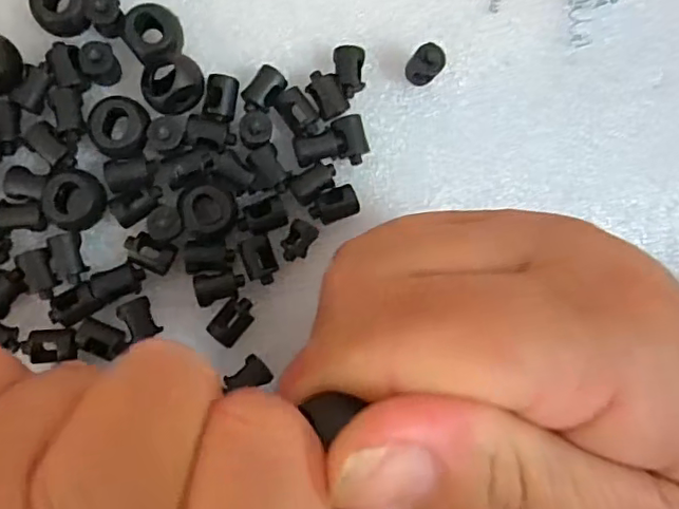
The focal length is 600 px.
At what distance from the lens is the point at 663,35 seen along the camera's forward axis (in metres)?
0.206

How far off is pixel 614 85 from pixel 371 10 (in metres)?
0.084

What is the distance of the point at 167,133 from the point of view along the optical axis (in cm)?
16.8

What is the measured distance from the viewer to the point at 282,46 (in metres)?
0.187

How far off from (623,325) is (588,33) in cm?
13.6

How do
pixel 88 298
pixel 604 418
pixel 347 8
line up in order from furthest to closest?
pixel 347 8
pixel 88 298
pixel 604 418

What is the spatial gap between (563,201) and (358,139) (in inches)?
2.85

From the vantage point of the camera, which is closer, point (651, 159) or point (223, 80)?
point (223, 80)

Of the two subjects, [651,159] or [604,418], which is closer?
[604,418]

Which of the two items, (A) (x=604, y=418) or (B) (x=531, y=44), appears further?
(B) (x=531, y=44)

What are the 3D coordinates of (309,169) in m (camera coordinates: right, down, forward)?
(-0.009, -0.026, 0.181)

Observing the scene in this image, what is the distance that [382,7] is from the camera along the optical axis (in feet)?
0.630

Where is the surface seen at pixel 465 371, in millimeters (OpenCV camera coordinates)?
(20, 19, 97)

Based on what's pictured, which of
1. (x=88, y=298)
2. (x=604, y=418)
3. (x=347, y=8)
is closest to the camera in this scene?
(x=604, y=418)

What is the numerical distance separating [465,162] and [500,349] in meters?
0.111

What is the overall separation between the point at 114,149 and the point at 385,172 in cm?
8.4

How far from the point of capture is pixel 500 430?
0.327ft

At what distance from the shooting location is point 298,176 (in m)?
0.181

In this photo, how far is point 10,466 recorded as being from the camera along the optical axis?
0.264 ft

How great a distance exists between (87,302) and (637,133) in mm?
183

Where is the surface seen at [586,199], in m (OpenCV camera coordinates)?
(0.082, -0.018, 0.203)

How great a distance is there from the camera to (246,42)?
0.185 meters

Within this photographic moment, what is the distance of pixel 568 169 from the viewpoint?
202mm
